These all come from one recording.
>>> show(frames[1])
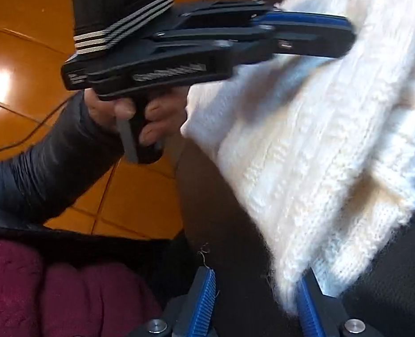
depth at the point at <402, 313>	78 mm
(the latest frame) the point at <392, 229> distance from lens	99 mm
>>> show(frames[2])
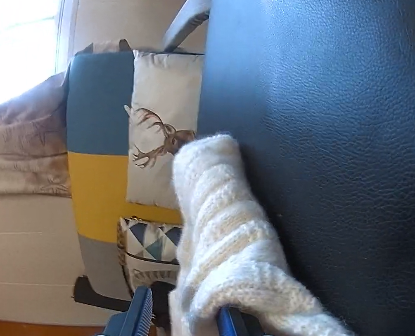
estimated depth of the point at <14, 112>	663 mm
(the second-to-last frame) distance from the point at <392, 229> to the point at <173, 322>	99 mm
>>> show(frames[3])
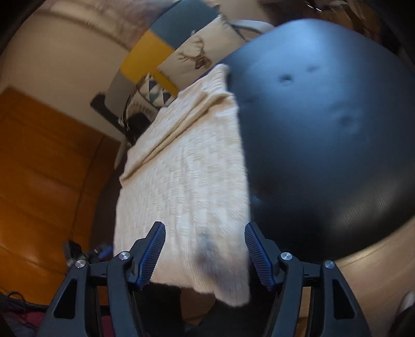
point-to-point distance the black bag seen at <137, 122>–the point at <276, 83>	864 mm
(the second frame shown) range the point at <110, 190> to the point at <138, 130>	254 mm
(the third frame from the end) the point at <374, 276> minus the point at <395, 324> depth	21 mm
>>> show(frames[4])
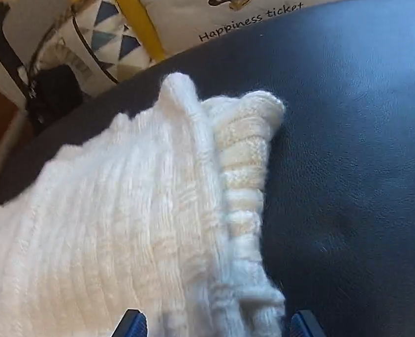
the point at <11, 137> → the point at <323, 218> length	1098 mm
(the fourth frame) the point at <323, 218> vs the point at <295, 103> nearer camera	the point at <323, 218>
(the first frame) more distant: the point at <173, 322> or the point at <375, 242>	the point at <375, 242>
